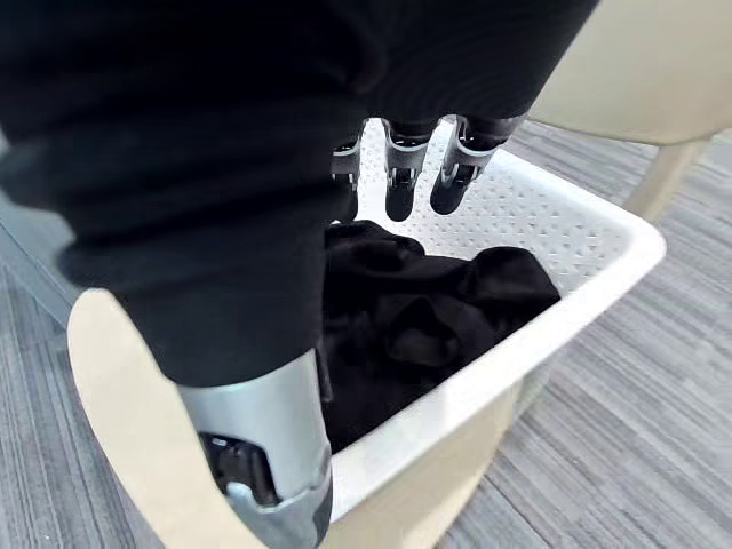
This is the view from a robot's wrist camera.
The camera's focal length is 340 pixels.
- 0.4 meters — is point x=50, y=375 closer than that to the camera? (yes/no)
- no
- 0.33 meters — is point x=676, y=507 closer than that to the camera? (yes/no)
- no
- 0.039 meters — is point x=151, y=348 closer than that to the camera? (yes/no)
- no
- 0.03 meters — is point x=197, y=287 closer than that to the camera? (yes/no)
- no
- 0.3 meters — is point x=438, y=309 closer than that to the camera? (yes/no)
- yes
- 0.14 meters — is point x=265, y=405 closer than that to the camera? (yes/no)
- yes
